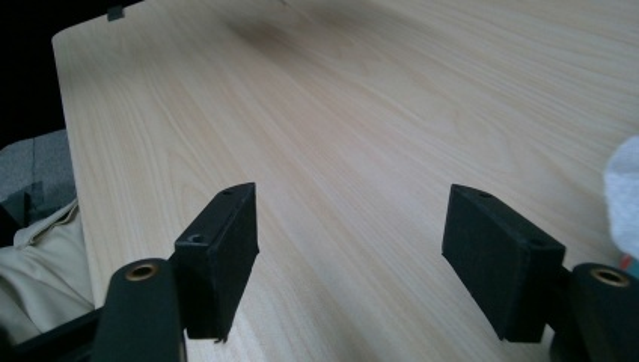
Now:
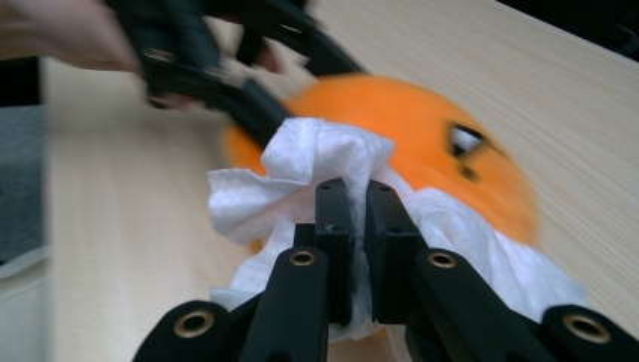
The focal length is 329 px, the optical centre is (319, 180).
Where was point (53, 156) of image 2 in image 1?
[68, 109]
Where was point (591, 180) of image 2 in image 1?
[502, 38]
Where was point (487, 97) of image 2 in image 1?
out of view
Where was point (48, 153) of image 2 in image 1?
[65, 108]
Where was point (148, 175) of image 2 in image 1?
[136, 107]
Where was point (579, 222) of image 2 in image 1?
[483, 69]
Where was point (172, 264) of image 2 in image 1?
[155, 153]
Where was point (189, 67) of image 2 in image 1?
out of view
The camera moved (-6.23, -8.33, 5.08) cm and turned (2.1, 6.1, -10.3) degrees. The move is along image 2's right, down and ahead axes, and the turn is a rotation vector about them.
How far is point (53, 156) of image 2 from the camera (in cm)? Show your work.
Match in image 1: (68, 109)
Lens distortion: small
With the camera's turn undone = (68, 109) rotated by (-2.1, -6.1, 10.3) degrees = (28, 65)
Shift in y = 65 − 156 = -91 px
Pixels from centre = 65 − 180 = -115 px
Depth = (focal length × move down − pixels from centre × move ahead) ÷ shift = (329 × (-8.33) − (-115) × 5.08) ÷ (-91) = (-2740.57 − (-584.2)) ÷ (-91) = -2156.37 ÷ (-91) = 23.7 cm
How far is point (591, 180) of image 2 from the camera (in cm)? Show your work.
Match in image 1: (502, 38)
Lens distortion: small
With the camera's turn undone = (502, 38) rotated by (-2.1, -6.1, 10.3) degrees = (476, 89)
Shift in x = 476 − 591 = -115 px
Pixels from centre = 476 − 319 = 157 px
Depth = (focal length × move right − pixels from centre × move ahead) ÷ shift = (329 × (-6.23) − 157 × 5.08) ÷ (-115) = (-2049.67 − 797.56) ÷ (-115) = -2847.23 ÷ (-115) = 24.8 cm
